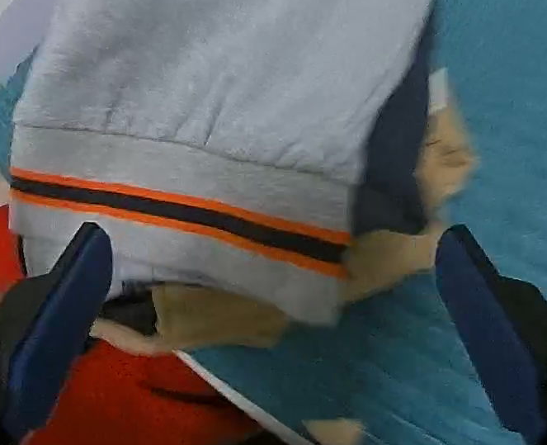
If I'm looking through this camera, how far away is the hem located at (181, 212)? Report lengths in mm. 256 millimetres
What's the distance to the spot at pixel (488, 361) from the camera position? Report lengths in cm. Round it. 10 centimetres
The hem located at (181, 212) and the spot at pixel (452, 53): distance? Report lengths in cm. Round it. 25 centimetres
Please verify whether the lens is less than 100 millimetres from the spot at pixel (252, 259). no
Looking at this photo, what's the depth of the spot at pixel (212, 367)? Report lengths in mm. 348 millimetres
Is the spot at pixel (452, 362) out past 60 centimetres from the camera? no
